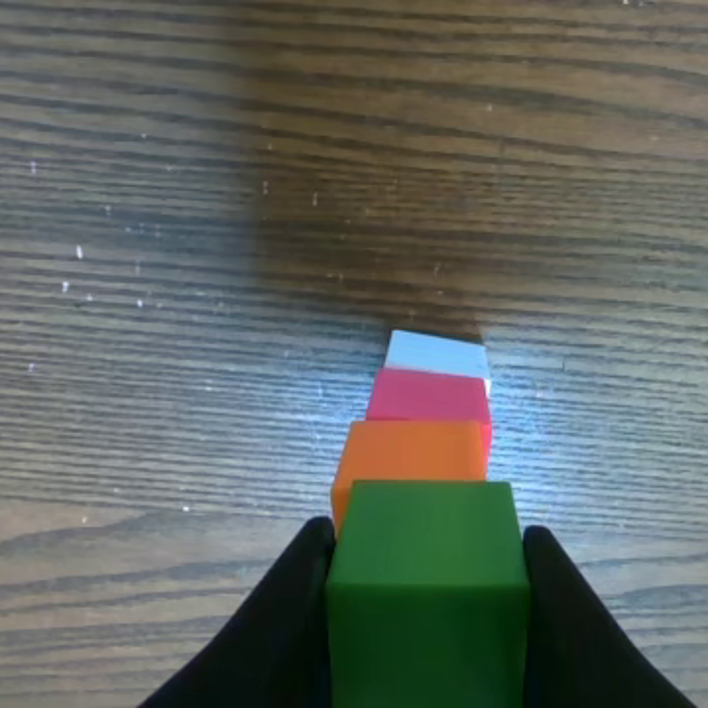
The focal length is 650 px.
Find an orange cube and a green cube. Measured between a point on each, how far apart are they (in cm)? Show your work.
Orange cube: pixel (400, 451), depth ≈ 11.5 cm
Green cube: pixel (425, 590), depth ≈ 7.7 cm
Offset across the image ≈ 1.2 cm
Depth offset = 11.5 − 7.7 = 3.8 cm
Total distance = √(offset across the image² + depth offset²) = √(1.2² + 3.8²) = 4.0 cm
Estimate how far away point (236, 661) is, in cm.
6.0
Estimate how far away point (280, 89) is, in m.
0.156
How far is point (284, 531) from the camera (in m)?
0.198
